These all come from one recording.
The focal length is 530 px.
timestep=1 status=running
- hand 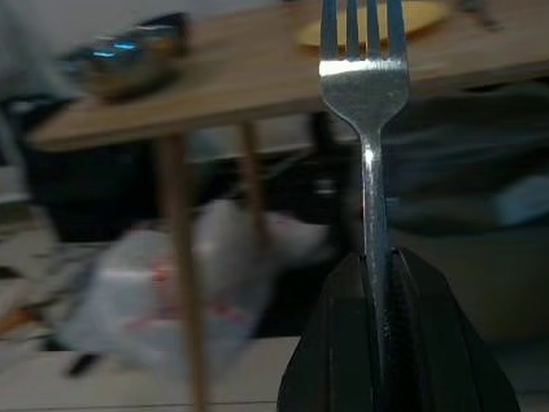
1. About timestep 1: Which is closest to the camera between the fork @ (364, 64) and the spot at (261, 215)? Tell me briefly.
The fork @ (364, 64), I think.
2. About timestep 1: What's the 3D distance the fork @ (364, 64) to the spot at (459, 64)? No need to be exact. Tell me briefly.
Around 438 millimeters, point to point.
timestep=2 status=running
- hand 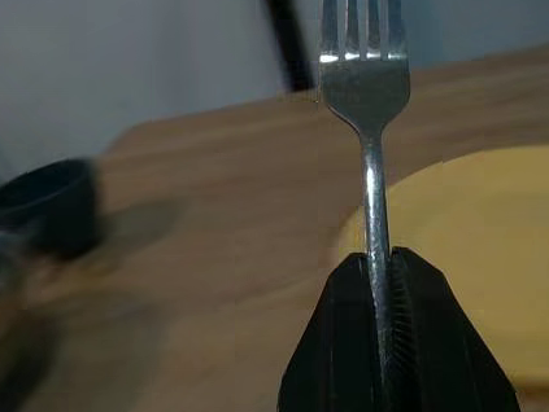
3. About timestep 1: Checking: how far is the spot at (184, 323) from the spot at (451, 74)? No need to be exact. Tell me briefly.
~562 millimeters
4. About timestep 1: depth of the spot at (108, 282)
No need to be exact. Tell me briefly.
About 1187 millimeters.
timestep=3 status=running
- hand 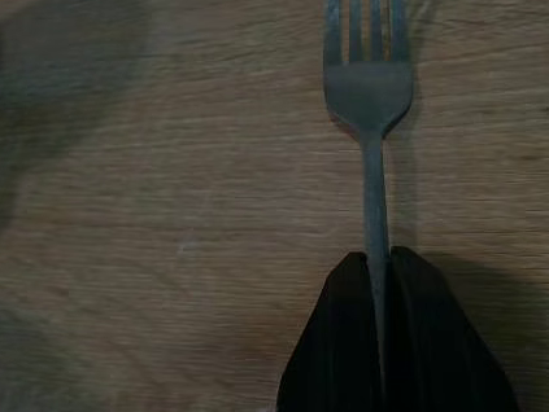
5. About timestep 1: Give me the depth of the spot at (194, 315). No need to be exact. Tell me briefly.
842 millimeters or so.
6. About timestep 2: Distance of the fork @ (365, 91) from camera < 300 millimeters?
Yes
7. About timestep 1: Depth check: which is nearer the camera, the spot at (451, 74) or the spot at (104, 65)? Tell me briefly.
I'd say the spot at (451, 74).
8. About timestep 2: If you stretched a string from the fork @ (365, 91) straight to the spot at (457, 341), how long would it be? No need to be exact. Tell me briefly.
Looks like 69 millimeters.
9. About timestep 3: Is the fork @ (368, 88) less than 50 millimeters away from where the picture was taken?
No
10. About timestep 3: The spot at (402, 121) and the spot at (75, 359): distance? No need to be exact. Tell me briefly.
Approximately 98 millimeters.
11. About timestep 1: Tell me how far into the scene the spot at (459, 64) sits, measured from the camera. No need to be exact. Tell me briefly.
It's about 515 millimeters away.
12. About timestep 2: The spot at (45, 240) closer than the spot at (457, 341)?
No
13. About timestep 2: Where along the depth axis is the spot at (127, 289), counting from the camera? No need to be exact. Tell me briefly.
I'd estimate 381 millimeters.
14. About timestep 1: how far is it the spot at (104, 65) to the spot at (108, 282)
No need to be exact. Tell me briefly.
Roughly 637 millimeters.
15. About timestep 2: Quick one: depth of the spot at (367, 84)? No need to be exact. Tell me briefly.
Roughly 125 millimeters.
